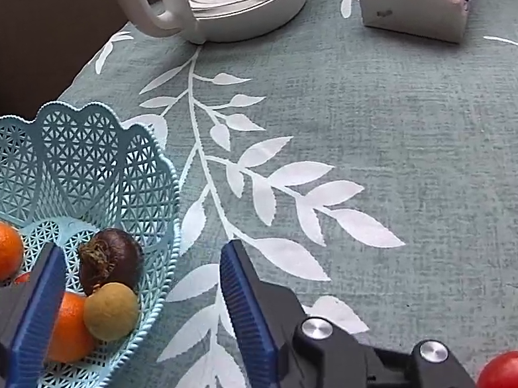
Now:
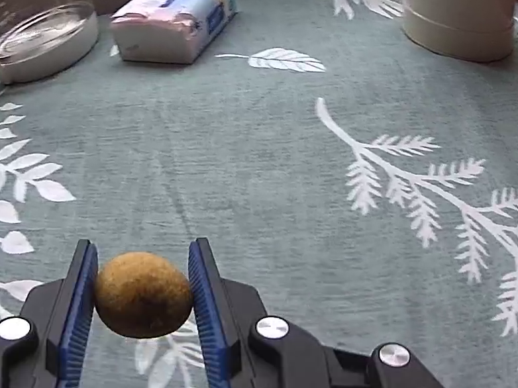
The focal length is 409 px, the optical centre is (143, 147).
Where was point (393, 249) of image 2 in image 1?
out of view
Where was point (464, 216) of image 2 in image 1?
out of view
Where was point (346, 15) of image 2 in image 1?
out of view
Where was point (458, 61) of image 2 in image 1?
out of view
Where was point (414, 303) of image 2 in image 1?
out of view
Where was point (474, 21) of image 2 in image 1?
out of view
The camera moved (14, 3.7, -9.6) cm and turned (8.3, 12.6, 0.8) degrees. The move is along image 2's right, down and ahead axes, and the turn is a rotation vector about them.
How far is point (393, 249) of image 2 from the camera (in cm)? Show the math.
Same point in image 1: out of view, so can't triangulate
Depth by eye: about 17.5 cm
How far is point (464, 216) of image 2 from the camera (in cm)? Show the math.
Same point in image 1: out of view, so can't triangulate
Depth by eye: about 17.1 cm
